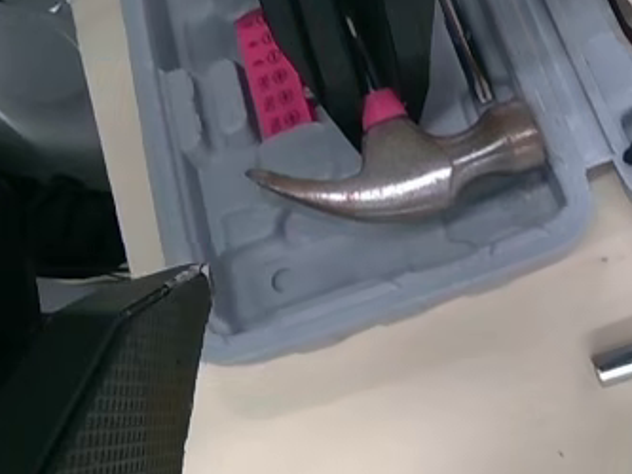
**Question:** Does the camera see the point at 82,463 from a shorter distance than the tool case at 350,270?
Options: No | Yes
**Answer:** Yes

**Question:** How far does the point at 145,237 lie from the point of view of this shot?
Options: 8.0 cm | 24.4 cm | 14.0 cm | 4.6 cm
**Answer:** 24.4 cm

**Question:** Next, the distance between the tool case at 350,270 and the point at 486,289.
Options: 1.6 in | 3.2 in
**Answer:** 1.6 in

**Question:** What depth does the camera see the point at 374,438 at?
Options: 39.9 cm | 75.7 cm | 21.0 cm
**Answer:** 21.0 cm

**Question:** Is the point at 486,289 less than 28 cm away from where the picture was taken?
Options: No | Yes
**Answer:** Yes

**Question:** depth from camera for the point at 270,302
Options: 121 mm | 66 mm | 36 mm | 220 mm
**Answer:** 220 mm

